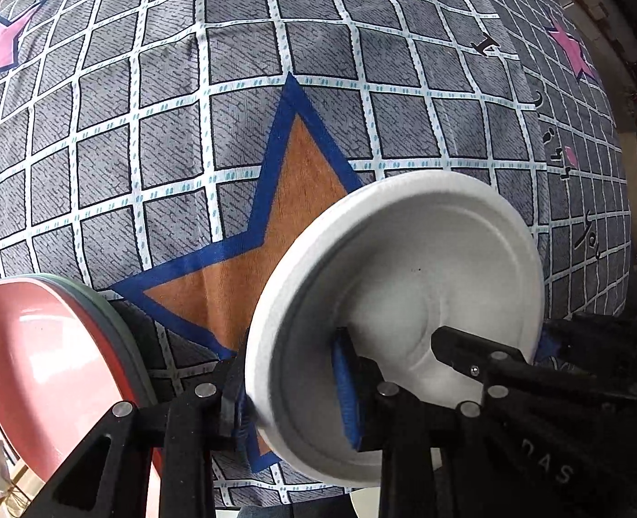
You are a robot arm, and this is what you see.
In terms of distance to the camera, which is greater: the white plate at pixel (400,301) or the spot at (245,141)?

spot at (245,141)

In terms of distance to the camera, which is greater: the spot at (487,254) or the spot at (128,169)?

spot at (128,169)

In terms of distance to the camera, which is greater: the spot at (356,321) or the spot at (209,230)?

spot at (209,230)

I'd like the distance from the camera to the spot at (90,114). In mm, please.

124

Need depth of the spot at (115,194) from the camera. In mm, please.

137

